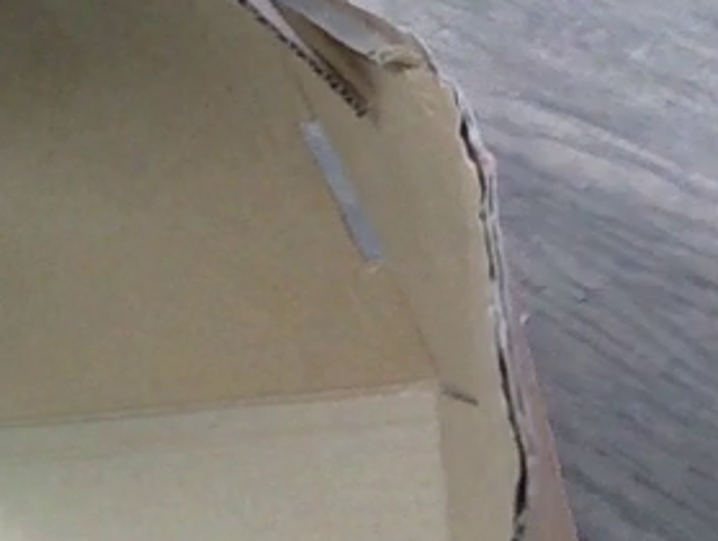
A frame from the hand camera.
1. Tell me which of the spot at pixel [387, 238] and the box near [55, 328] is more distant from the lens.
The box near [55, 328]
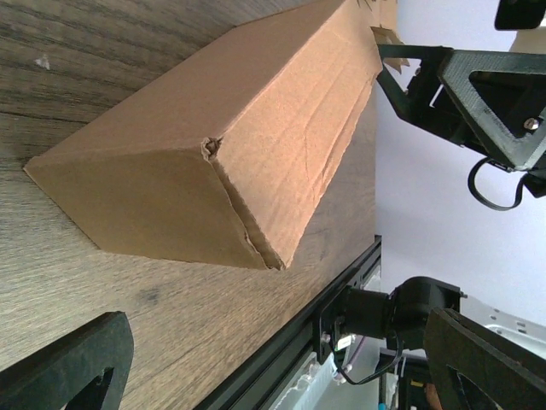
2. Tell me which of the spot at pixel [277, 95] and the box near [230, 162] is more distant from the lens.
The spot at pixel [277, 95]
